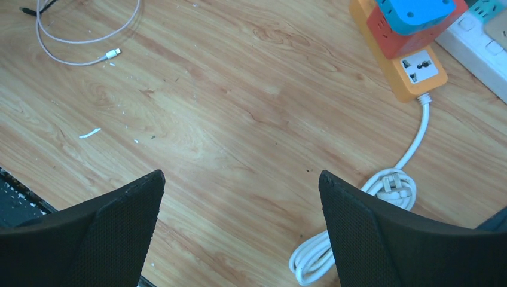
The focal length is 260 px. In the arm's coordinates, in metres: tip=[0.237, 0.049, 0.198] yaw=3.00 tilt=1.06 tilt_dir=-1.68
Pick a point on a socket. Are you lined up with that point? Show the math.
Socket: at (495, 28)
Where the gripper would land if lowered vertically: (255, 184)
Gap right in the image ≈ 0.275 m
Gap up in the image ≈ 0.174 m
Image right, in the arm's axes = (cos(yaw), sin(yaw)) = (cos(3.00), sin(3.00)) = (-0.990, 0.141)
Image up, in the arm's axes = (-sin(yaw), cos(yaw)) = (-0.141, -0.990)
Move = gap right × image right + gap up × image up = 0.275 × (-0.990, 0.141) + 0.174 × (-0.141, -0.990) = (-0.297, -0.133) m
Goal = tip + move = (0.237, 0.049) + (-0.297, -0.133) = (-0.060, -0.084) m
Length of the move = √((-0.297)² + (-0.133)²) = 0.325 m
Lined up (within 0.02 m)? 0.325 ≥ 0.02, so no
